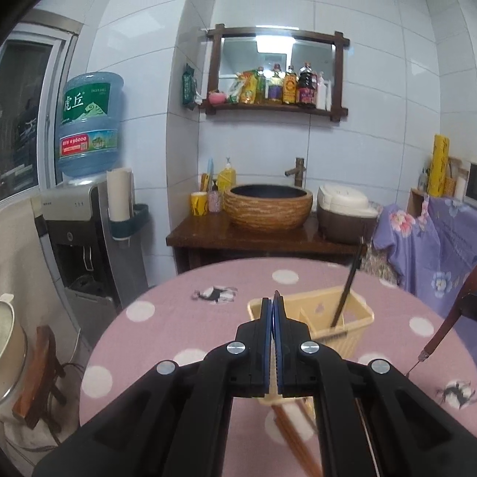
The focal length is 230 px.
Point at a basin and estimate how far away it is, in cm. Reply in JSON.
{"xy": [268, 209], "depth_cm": 80.6}
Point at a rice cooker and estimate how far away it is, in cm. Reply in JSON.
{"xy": [346, 213], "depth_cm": 75.6}
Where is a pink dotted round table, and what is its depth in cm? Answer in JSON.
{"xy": [169, 330], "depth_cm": 39.0}
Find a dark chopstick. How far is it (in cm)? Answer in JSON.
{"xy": [349, 282], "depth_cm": 29.0}
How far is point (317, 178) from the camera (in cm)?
118.4
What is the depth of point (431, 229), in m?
0.899
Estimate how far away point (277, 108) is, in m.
0.964
